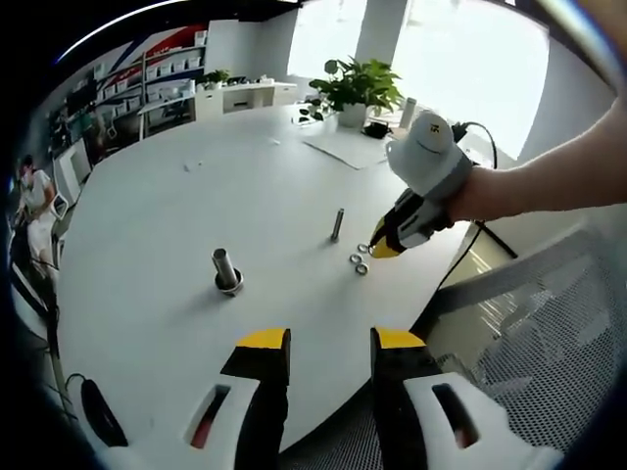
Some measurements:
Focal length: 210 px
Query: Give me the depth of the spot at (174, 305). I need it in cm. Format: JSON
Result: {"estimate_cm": 20.9}
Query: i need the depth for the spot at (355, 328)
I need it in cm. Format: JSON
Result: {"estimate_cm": 23.8}
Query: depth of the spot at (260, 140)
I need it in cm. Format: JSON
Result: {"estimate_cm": 60.5}
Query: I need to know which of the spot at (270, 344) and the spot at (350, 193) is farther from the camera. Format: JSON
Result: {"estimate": "spot at (350, 193)"}
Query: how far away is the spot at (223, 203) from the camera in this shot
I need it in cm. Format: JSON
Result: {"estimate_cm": 36.2}
